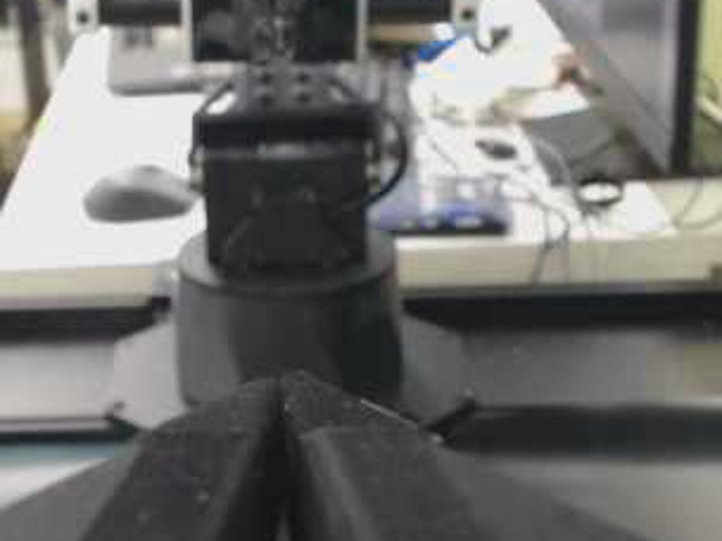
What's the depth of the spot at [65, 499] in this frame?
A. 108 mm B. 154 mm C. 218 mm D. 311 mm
A. 108 mm
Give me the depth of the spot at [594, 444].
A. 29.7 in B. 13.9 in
A. 29.7 in
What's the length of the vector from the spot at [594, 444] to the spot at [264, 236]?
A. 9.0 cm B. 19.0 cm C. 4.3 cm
B. 19.0 cm
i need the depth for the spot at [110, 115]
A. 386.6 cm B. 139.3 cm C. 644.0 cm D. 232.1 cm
B. 139.3 cm
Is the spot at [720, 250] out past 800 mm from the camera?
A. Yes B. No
A. Yes
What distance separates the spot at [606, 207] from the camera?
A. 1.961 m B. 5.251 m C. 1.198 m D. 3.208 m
C. 1.198 m
